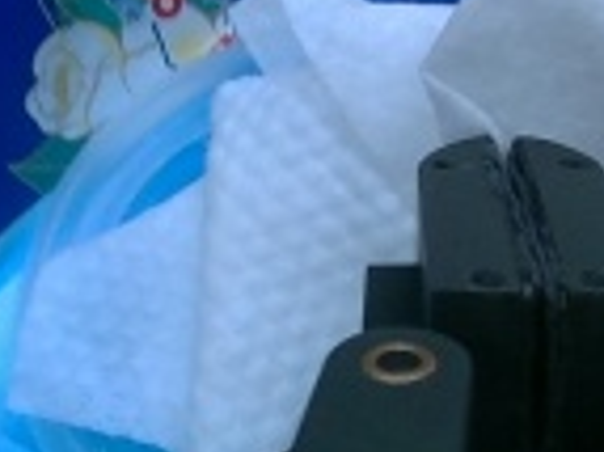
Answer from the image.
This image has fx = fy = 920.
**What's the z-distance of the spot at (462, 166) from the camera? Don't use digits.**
Ten centimetres.

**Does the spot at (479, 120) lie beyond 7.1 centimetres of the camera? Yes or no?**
Yes.

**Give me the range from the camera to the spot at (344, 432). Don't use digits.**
Six centimetres.

